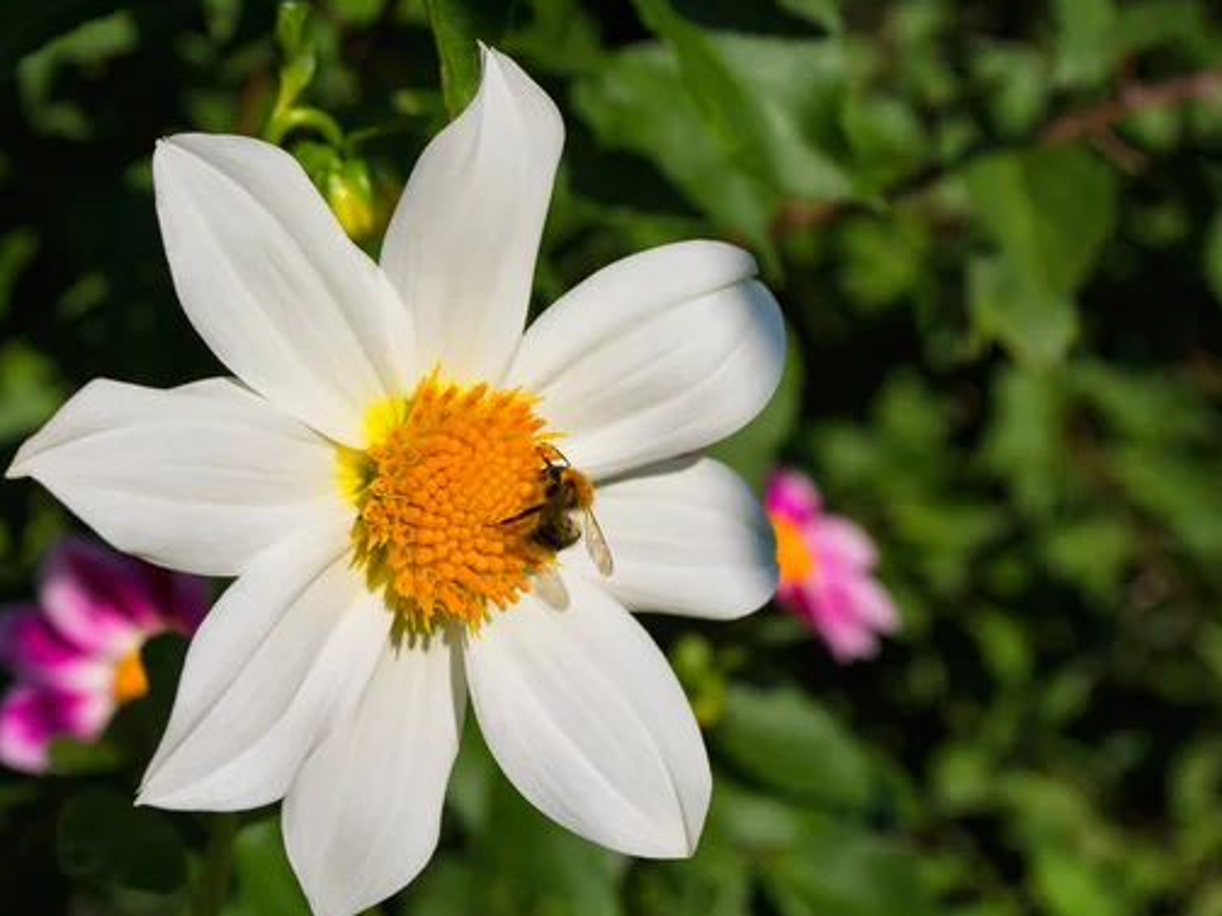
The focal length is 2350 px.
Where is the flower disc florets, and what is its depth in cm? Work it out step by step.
Position in the image: (450, 501)
Endpoints: (428, 628), (462, 387)
Apparent size = √((462 - 428)² + (628 - 387)²) = 243 px
True size ≈ 2.5 cm
Depth = focal length · true size / apparent size = 2350 · 2.5 / 243 = 24.2 cm
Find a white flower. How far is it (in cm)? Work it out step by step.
Position in the image: (426, 496)
Endpoints: (426, 861), (484, 59)
Apparent size = √((484 - 426)² + (861 - 59)²) = 804 px
True size ≈ 8.0 cm
Depth = focal length · true size / apparent size = 2350 · 8.0 / 804 = 23.4 cm
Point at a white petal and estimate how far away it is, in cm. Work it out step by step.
Position in the image: (185, 472)
Endpoints: (23, 448), (351, 506)
Apparent size = √((351 - 23)² + (506 - 448)²) = 333 px
True size ≈ 3.1 cm
Depth = focal length · true size / apparent size = 2350 · 3.1 / 333 = 21.9 cm
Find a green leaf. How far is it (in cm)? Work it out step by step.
Position in the image: (1038, 244)
Endpoints: (1021, 358), (1053, 149)
Apparent size = √((1053 - 1021)² + (358 - 149)²) = 211 px
True size ≈ 2.8 cm
Depth = focal length · true size / apparent size = 2350 · 2.8 / 211 = 31.2 cm
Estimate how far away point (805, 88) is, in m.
0.264
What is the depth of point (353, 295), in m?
0.227
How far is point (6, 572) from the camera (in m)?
0.343
